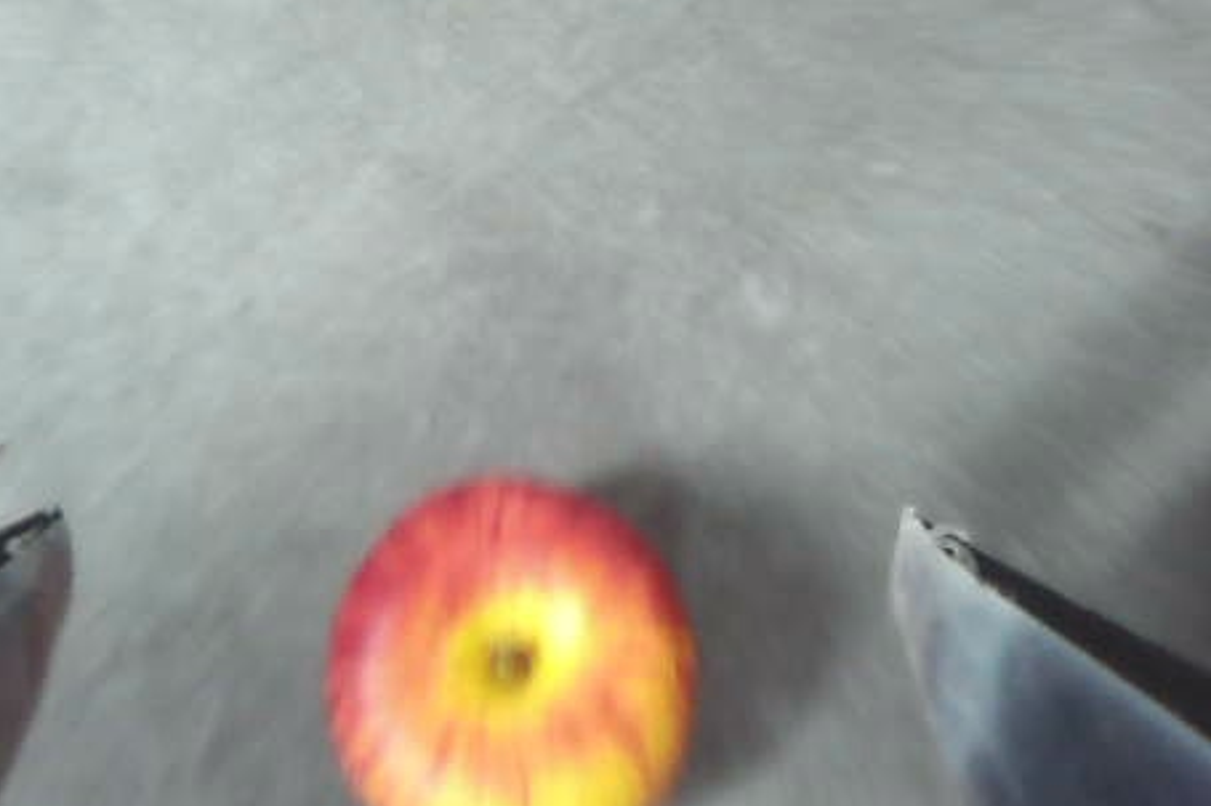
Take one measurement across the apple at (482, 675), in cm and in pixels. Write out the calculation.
Real size ≈ 6.5 cm
Edges: (328, 675), (693, 675)
Size in pixels = 693 - 328 = 365 px
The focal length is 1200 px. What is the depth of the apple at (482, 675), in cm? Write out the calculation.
Distance from the camera = focal length · real size / size in pixels = 1200 · 6.5 / 365 = 21.4 cm
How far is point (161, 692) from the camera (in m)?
0.286
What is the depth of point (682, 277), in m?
0.292
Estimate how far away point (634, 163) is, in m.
0.306
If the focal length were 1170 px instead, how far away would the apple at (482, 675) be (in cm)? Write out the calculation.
Distance from the camera = focal length · real size / size in pixels = 1170 · 6.5 / 365 = 20.8 cm
